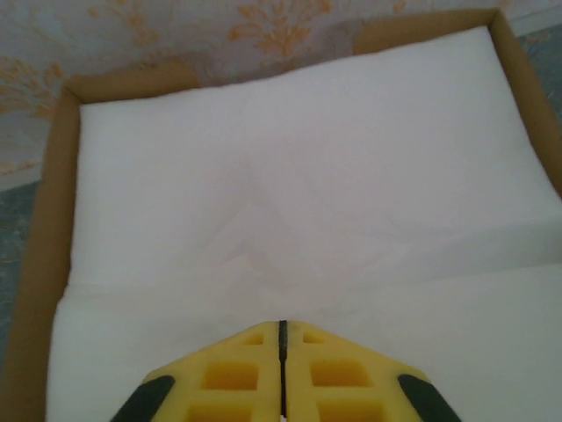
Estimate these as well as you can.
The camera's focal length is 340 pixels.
Please report the distance between the lens and the spot at pixel x=179, y=105. Reply in plain English.

That's 17.0 centimetres.

How much distance separates the camera from the spot at pixel x=291, y=211? Reply in plain English.

It's 14.5 centimetres away.

how far between the spot at pixel x=179, y=105 and the spot at pixel x=291, y=247
Reply in plain English.

About 9.2 centimetres.

